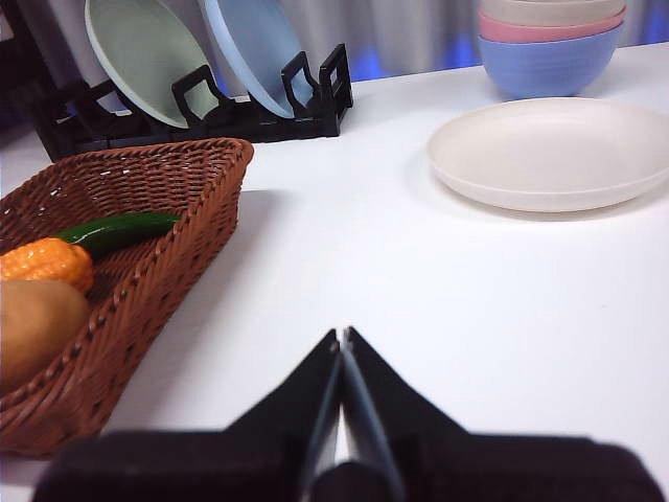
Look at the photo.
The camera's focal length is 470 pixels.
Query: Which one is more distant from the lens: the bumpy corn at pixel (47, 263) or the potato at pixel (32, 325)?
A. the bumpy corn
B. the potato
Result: A. the bumpy corn
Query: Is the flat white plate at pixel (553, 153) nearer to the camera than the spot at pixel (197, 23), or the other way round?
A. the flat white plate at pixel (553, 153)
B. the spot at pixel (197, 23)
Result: A. the flat white plate at pixel (553, 153)
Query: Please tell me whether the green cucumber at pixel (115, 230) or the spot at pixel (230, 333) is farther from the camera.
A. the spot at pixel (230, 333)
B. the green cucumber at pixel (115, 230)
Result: B. the green cucumber at pixel (115, 230)
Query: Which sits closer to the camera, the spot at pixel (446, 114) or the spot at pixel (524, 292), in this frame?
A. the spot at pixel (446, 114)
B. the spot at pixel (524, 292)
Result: B. the spot at pixel (524, 292)
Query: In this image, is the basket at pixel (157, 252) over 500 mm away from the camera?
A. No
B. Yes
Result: A. No
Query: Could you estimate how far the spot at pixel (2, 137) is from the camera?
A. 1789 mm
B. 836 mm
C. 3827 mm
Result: B. 836 mm
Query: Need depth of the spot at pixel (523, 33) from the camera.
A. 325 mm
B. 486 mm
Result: B. 486 mm
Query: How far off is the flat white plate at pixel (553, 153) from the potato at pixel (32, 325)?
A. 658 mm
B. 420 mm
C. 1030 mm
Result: B. 420 mm
